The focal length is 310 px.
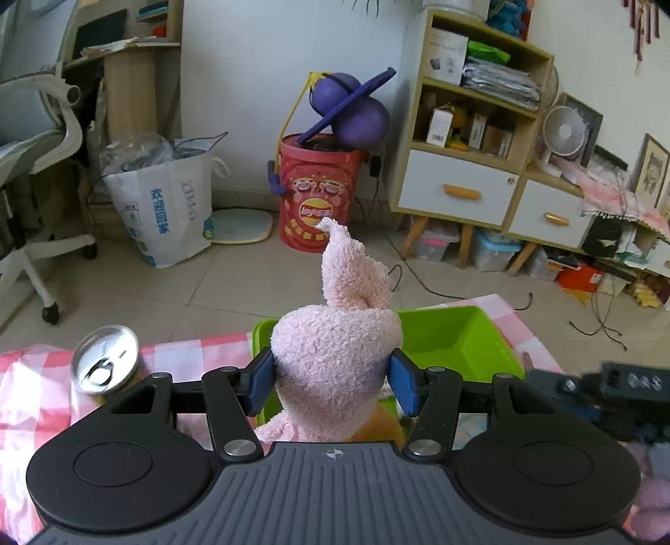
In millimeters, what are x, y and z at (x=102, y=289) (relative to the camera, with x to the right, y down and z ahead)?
(-708, 21, 767)

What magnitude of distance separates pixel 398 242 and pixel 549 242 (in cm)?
55.4

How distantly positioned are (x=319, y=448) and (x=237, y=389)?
44 millimetres

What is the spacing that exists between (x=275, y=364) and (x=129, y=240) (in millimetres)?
1099

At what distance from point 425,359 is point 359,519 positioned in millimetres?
315

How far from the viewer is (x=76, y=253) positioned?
0.866 meters

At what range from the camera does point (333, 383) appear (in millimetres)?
121

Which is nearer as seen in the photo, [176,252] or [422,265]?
[176,252]

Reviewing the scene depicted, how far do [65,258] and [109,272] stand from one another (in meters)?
0.277

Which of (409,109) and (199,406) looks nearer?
(199,406)

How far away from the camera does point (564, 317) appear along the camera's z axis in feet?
2.943

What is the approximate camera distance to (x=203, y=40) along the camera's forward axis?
2.521ft

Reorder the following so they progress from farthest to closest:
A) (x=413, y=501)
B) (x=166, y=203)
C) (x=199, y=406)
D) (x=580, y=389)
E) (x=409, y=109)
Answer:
(x=166, y=203), (x=409, y=109), (x=580, y=389), (x=199, y=406), (x=413, y=501)

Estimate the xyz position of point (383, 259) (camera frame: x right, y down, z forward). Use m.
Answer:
(0.158, -0.075, 1.001)

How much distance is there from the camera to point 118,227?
2.977ft

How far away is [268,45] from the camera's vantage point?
2.608 ft

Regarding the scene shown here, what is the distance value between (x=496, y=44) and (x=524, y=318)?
0.838 metres

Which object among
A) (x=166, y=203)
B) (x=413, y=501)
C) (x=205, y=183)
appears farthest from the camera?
(x=205, y=183)

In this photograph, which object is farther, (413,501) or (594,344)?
(594,344)

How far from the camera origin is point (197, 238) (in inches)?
36.43

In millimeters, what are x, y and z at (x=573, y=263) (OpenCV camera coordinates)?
(918, -75, 945)

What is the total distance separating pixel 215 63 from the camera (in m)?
0.828

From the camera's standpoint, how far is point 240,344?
322mm
